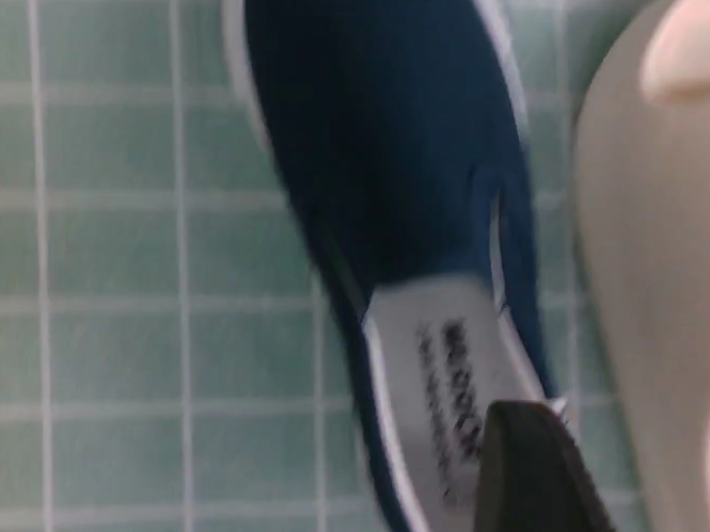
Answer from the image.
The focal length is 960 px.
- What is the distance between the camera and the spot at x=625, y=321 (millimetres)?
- 340 mm
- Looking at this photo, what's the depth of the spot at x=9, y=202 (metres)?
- 0.322 m
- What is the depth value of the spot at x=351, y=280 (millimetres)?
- 286 mm
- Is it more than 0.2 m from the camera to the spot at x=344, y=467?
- Yes
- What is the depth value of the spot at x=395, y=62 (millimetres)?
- 289 mm
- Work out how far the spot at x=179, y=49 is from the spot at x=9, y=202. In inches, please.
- 3.1 in
